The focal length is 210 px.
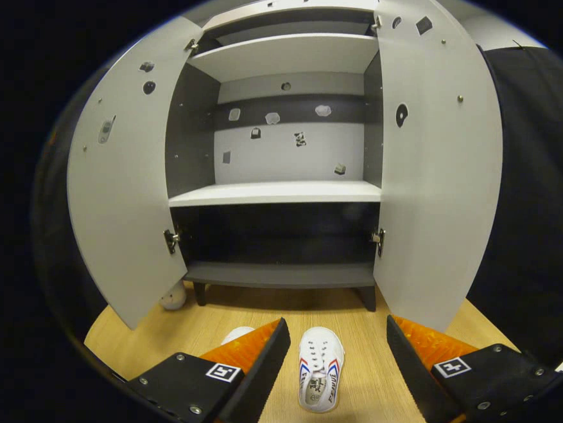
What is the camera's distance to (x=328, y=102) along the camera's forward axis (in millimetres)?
580

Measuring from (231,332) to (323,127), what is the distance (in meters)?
0.715

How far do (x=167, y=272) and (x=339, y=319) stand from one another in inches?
17.78

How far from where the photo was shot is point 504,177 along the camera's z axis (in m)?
0.465

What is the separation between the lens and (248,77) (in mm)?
590

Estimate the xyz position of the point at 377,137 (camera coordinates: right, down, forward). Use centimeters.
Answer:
(23.0, -21.8, 45.1)

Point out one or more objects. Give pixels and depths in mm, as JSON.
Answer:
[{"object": "shoe cabinet", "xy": [280, 194], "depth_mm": 397}, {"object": "wooden floor", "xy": [364, 323], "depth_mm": 430}]

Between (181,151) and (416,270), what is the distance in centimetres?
59.0

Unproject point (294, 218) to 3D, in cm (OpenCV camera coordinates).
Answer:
(4.4, 2.9, 70.8)

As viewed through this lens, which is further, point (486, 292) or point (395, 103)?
point (486, 292)

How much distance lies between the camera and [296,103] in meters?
0.596

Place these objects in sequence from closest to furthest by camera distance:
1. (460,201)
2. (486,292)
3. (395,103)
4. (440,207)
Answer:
(460,201) < (440,207) < (395,103) < (486,292)

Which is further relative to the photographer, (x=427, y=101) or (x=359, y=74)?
(x=359, y=74)

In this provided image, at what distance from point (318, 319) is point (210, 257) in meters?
0.373

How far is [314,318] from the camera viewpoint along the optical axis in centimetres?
48.0

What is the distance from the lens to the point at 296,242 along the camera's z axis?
676mm

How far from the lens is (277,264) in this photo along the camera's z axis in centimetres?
54.2

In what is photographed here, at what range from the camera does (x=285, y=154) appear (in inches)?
25.35
